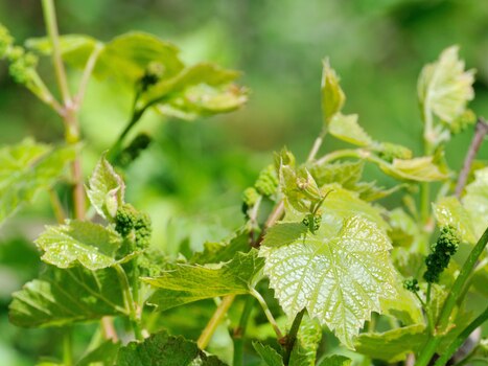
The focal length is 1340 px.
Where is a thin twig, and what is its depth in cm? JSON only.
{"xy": [472, 153], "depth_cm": 72.7}
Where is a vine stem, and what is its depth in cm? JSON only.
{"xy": [449, 309], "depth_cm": 57.1}
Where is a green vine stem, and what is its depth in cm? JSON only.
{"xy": [239, 347], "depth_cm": 64.8}
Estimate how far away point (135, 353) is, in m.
0.594
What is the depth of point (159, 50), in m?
0.772
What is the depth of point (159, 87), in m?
0.738
